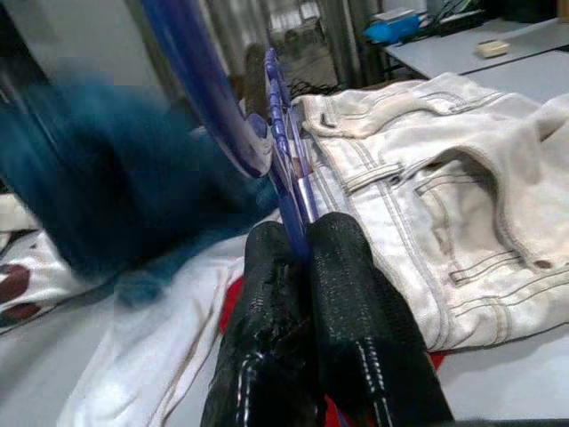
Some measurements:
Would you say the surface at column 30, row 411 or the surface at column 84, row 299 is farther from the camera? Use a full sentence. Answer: Of the surface at column 30, row 411 and the surface at column 84, row 299, the camera is farther from the surface at column 84, row 299.
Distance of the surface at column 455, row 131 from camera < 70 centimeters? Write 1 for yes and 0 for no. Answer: 1
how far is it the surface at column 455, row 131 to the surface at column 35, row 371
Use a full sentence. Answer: The actual distance between the surface at column 455, row 131 and the surface at column 35, row 371 is close to 38.0 centimeters.
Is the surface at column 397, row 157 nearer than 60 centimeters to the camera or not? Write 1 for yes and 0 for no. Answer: 1
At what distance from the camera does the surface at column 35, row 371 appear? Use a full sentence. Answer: Seen from the camera, the surface at column 35, row 371 lies at a depth of 26.9 centimeters.
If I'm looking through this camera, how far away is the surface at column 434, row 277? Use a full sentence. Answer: The camera sees the surface at column 434, row 277 at a depth of 21.5 centimeters.
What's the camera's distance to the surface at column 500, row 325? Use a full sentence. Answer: The depth at the surface at column 500, row 325 is 19.6 centimeters.
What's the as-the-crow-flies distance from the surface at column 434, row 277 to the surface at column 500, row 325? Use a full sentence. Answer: The distance from the surface at column 434, row 277 to the surface at column 500, row 325 is 4.1 centimeters.
